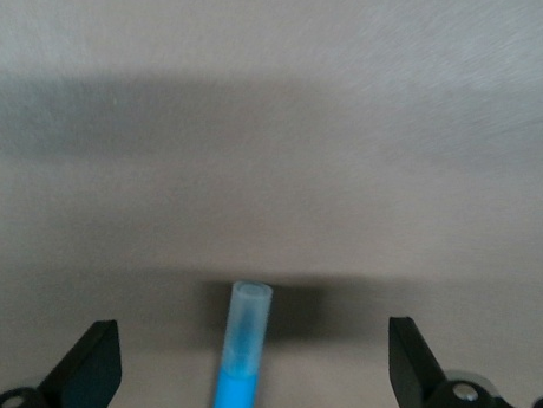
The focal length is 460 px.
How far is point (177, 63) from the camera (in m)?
0.170
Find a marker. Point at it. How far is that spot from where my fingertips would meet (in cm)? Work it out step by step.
Where the fingertips would meet: pixel (254, 326), depth ≈ 16.4 cm
Marker: pixel (235, 377), depth ≈ 17.4 cm
Forward = object depth - fingertip depth = 17.4 - 16.4 = 1.0 cm
Right of the fingertips ≈ -0.8 cm
Down from the fingertips ≈ 2.3 cm
Total distance = √(forward² + right² + down²) = √(1.0² + (-0.8)² + 2.3²) = 2.6 cm
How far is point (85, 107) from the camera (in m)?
0.173
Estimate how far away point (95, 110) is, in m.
0.173
